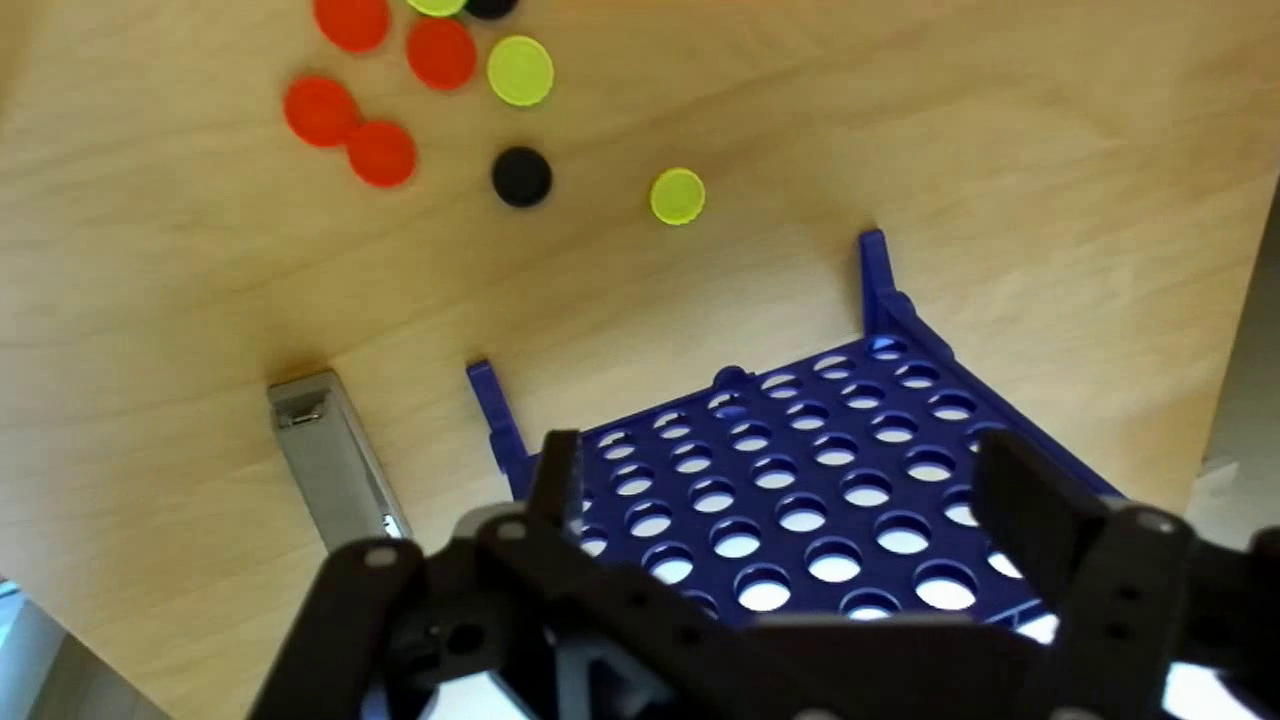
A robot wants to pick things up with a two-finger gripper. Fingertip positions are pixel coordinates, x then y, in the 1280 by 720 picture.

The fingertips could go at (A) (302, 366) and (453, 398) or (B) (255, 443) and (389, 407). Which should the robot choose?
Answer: B

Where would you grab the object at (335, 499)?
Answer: [[280, 477], [394, 439]]

